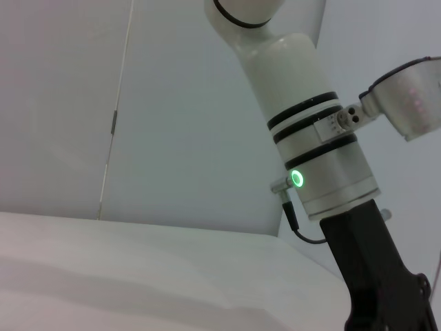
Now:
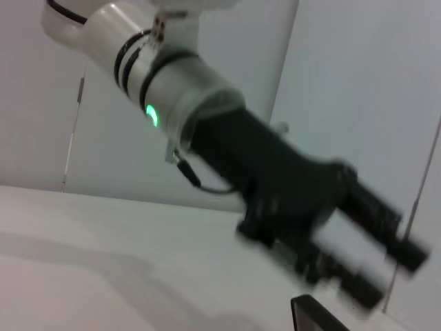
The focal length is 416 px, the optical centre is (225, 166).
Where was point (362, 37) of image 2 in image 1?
[385, 59]
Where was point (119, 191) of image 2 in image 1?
[152, 217]
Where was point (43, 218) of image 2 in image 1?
[82, 246]
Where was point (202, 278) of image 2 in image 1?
[237, 303]
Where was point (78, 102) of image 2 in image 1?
[112, 133]
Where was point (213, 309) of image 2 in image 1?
out of view
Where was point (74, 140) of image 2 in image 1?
[108, 169]
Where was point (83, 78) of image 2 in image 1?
[116, 111]
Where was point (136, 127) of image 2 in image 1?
[167, 154]
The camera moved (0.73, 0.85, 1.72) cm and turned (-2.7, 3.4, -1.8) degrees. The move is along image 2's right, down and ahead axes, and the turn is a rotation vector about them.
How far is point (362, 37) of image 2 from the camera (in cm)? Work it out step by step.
Same point in image 1: (385, 59)
Lens distortion: small
Without the rotation = (385, 59) rotated by (2.7, -3.4, 1.8) degrees = (363, 45)
Disparity in y = 45 − 37 = 8 px, too small to triangulate
Depth by eye ≈ 70.1 cm
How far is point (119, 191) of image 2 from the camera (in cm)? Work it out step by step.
Same point in image 1: (152, 217)
Lens distortion: small
Without the rotation = (152, 217) rotated by (2.7, -3.4, 1.8) degrees = (125, 195)
Disparity in x = 125 − 119 = 6 px, too small to triangulate
Depth by eye ≈ 82.1 cm
